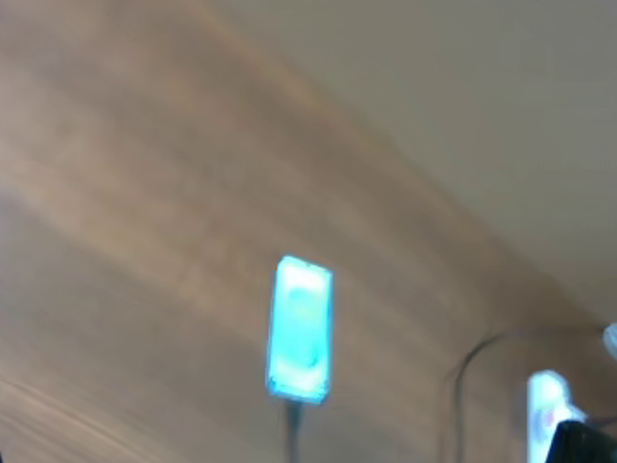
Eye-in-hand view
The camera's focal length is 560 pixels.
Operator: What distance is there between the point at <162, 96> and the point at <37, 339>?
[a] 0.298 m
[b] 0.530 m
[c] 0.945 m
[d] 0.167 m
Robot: a
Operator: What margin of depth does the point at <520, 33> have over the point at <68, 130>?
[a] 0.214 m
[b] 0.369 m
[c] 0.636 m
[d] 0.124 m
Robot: d
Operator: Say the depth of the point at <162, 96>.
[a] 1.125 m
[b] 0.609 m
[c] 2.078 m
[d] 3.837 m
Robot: b
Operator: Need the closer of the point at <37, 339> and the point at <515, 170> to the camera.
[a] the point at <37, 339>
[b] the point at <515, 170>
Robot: a
